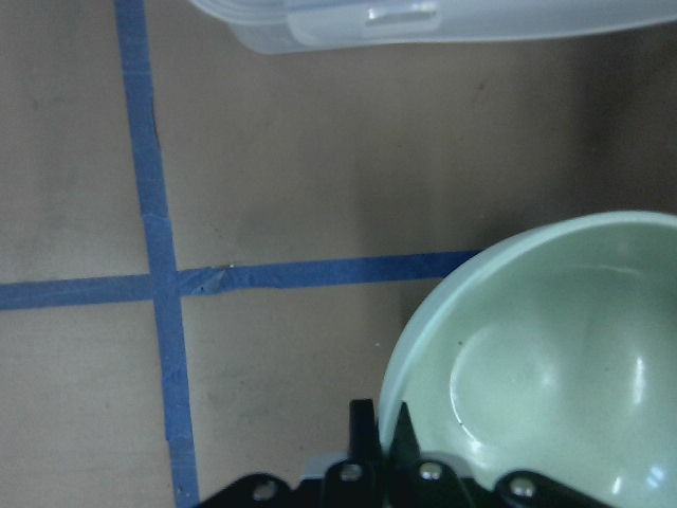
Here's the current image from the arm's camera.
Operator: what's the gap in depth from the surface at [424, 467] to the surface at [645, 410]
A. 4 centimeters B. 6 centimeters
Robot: B
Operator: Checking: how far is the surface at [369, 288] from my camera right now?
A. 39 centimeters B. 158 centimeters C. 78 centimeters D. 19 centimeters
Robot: D
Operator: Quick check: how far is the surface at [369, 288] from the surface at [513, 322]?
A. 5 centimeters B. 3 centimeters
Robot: A
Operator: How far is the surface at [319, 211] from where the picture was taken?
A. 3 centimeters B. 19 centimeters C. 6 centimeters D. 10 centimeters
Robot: B
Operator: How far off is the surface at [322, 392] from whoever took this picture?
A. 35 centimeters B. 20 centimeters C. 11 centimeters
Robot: B
